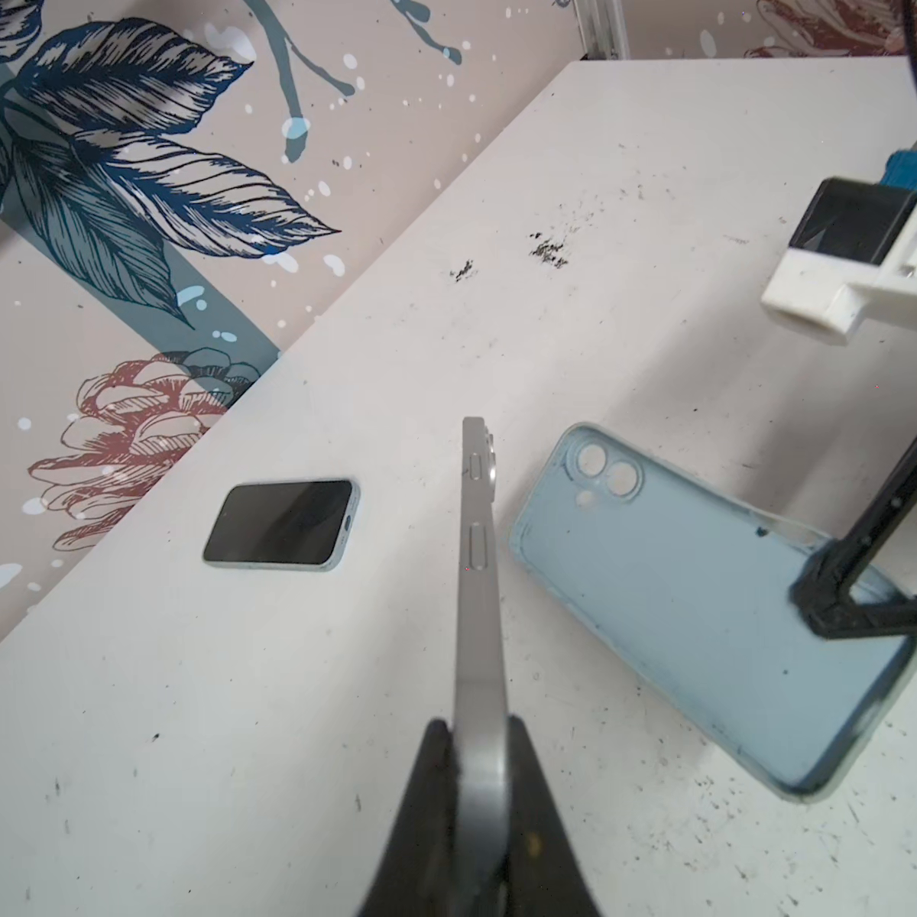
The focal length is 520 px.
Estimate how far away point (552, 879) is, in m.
0.060
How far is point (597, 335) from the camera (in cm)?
41.3
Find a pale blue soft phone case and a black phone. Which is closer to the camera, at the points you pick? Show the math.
Pale blue soft phone case: at (671, 568), depth ≈ 21.1 cm
Black phone: at (284, 523), depth ≈ 43.4 cm
Comparison: 21.1 < 43.4
Answer: pale blue soft phone case
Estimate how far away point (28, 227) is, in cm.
44.2
